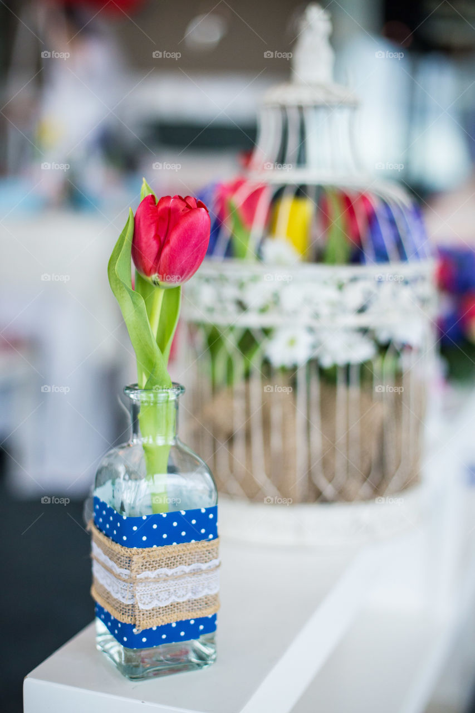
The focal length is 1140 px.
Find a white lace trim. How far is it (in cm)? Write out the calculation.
Position in the image: (158, 588)
Opposite edges: (96, 578), (218, 590)
Span in the image = √((218 - 96)² + (590 - 578)²) = 123 px
Physical span ≈ 6.5 cm
Depth = focal length × physical span / span in the image = 1140 × 6.5 / 123 = 60.2 cm
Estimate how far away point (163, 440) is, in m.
0.601
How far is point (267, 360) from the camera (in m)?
0.822
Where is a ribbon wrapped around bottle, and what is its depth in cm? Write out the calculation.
Position in the image: (155, 566)
Opposite edges: (92, 557), (218, 573)
Span in the image = √((218 - 92)² + (573 - 557)²) = 127 px
Physical span ≈ 6.6 cm
Depth = focal length × physical span / span in the image = 1140 × 6.6 / 127 = 59.2 cm
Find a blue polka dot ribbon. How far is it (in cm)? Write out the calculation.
Position in the image: (156, 538)
Opposite edges: (156, 512), (156, 645)
Span in the image = 645 - 512 = 133 px
Physical span ≈ 6.9 cm
Depth = focal length × physical span / span in the image = 1140 × 6.9 / 133 = 59.1 cm
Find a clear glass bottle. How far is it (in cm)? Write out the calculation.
Position in the image: (147, 501)
Opposite edges: (152, 390), (156, 674)
Span in the image = √((156 - 152)² + (674 - 390)²) = 284 px
Physical span ≈ 15.0 cm
Depth = focal length × physical span / span in the image = 1140 × 15.0 / 284 = 60.2 cm
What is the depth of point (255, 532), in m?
0.831
